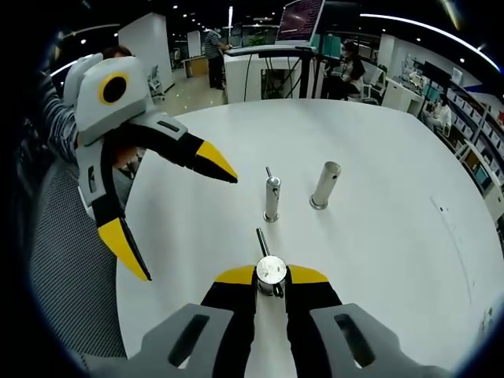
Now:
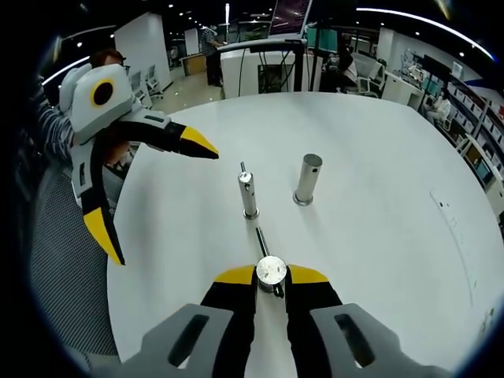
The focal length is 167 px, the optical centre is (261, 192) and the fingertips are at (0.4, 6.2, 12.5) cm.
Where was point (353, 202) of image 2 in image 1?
[363, 207]
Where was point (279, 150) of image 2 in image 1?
[293, 155]
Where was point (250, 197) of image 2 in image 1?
[276, 200]
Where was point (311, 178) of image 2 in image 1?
[329, 184]
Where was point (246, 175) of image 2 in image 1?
[275, 179]
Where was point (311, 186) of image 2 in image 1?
[328, 191]
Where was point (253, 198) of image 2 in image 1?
[277, 201]
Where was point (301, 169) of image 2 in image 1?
[321, 175]
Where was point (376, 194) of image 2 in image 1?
[383, 199]
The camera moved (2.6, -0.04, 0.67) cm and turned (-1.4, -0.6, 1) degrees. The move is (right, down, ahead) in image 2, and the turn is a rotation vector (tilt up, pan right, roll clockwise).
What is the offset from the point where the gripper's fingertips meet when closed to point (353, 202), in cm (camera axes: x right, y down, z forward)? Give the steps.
Match in image 1: (363, 207)
Lens distortion: too large to triangulate
Estimated depth ≈ 20.3 cm
Right of the camera ≈ 12.6 cm
Down from the camera ≈ 1.4 cm
From the fingertips = (right, down, depth) - fingertips = (12.6, 1.4, 20.3) - (0.4, 6.2, 12.5) = (12.2, -4.8, 7.8) cm
Between the fingers? no
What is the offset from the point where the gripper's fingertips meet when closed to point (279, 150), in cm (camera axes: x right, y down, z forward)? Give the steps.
Match in image 1: (293, 155)
Lens distortion: small
Corrected for the turn = (293, 155) rotated by (1.4, 0.6, -1) degrees = (294, 150)
Parallax in x = 294 - 279 = 15 px
Pixels from centre = 294 - 261 = 33 px
Depth = (focal length · move right - pixels from centre · move ahead) / parallax = (167 · 2.6 - 33 · 0.67) / 15 = (434.2 - 22.11) / 15 = 412.09 / 15 = 27.5 cm
Right of the camera ≈ 3.1 cm
Down from the camera ≈ -7.1 cm
From the fingertips = (right, down, depth) - fingertips = (3.1, -7.1, 27.5) - (0.4, 6.2, 12.5) = (2.7, -13.3, 15.0) cm
Between the fingers? no
